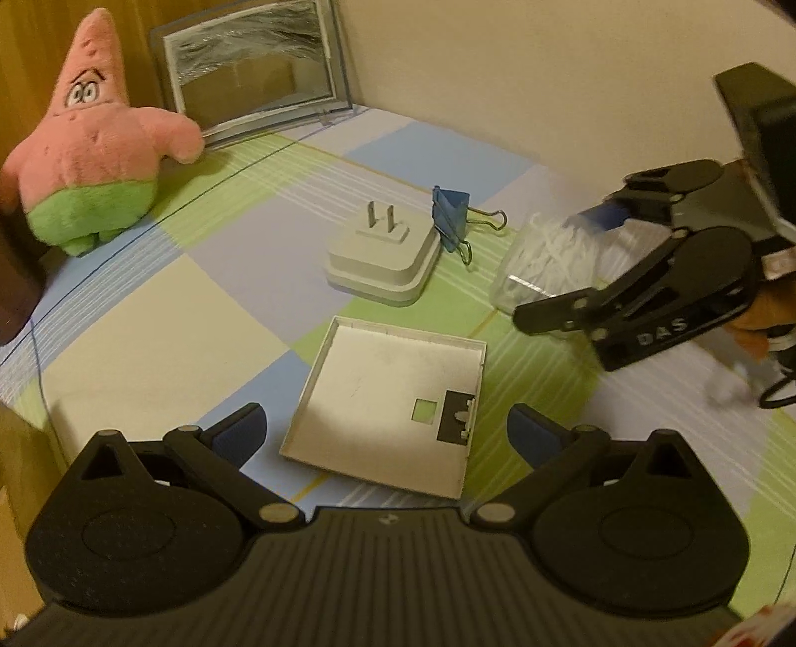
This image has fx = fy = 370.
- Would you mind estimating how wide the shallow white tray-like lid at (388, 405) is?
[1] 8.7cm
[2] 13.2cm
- 1
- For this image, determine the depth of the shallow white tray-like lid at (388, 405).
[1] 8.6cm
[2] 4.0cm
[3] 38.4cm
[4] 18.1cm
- 4
